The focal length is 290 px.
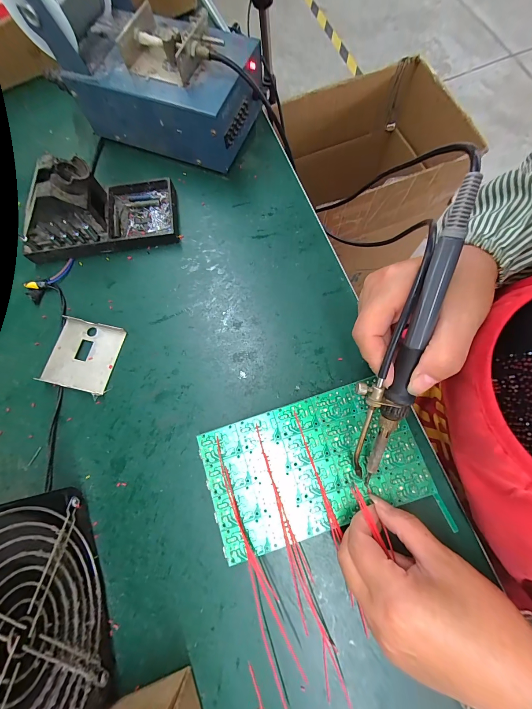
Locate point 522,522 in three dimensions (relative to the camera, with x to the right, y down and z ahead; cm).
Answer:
(15.6, 10.2, 17.5)

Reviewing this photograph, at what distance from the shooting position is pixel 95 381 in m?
0.282

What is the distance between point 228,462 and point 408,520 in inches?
5.59

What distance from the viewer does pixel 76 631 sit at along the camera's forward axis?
20.0cm

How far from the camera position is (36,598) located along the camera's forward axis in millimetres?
183

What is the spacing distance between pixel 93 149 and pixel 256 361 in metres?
0.357

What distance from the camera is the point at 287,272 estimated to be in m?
0.308

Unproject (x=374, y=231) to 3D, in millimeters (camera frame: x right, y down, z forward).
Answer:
(249, -284, 662)

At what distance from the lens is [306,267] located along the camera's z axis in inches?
12.14

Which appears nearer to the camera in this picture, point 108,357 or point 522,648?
point 522,648

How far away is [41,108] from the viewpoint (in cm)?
40.5

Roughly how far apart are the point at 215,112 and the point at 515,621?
443 millimetres

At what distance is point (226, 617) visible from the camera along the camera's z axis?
22.9cm

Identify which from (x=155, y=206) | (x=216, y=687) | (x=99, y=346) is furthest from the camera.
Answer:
(x=155, y=206)

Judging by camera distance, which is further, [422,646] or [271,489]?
[271,489]

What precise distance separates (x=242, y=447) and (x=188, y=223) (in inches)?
10.05

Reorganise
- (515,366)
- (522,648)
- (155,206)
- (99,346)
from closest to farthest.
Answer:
1. (522,648)
2. (515,366)
3. (99,346)
4. (155,206)

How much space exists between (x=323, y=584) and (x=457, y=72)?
7.925 feet

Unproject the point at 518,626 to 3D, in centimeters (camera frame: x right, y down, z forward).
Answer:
(13.5, 14.6, 15.3)

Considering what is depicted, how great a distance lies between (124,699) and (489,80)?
2.563 m

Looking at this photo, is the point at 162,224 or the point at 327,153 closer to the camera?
the point at 162,224

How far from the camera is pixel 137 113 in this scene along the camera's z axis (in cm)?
31.2

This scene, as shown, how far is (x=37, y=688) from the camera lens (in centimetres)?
16.5
